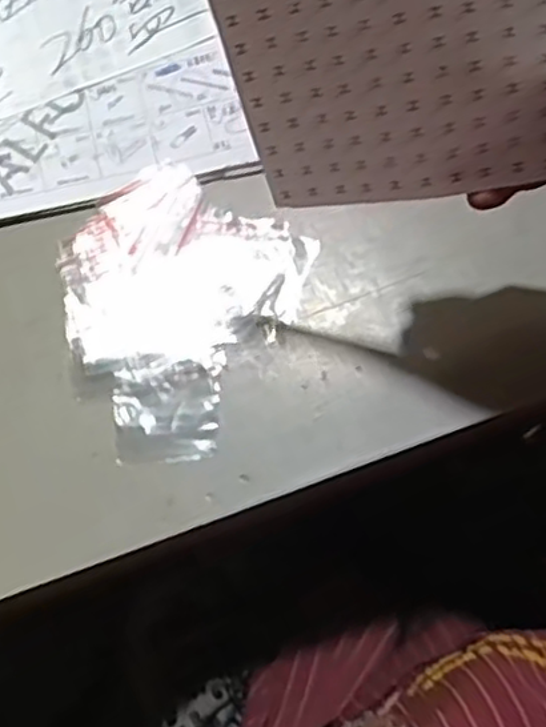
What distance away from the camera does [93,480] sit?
39.3cm

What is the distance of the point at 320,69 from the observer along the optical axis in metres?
0.310

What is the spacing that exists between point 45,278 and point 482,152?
226mm

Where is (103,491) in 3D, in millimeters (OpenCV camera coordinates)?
(-82, 60, 392)

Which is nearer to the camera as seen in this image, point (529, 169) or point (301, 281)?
point (529, 169)

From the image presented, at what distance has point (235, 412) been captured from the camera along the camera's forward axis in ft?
1.325

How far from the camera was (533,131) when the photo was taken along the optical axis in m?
0.325

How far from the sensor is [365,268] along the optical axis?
435mm

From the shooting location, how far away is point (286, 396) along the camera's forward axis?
0.409 m

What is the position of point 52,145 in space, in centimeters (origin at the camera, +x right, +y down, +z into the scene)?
(-12.7, -12.6, 44.9)

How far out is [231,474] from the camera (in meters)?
0.396

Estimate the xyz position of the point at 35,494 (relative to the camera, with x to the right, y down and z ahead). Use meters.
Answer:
(-0.115, 0.062, 0.390)

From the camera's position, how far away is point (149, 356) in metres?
0.409

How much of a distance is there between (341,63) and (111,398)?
0.194m

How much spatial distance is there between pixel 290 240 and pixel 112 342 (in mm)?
108

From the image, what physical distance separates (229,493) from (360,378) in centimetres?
8.5

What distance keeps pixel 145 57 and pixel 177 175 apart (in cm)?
9.6

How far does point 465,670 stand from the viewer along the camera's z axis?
400 mm

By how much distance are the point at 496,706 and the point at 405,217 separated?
228 mm
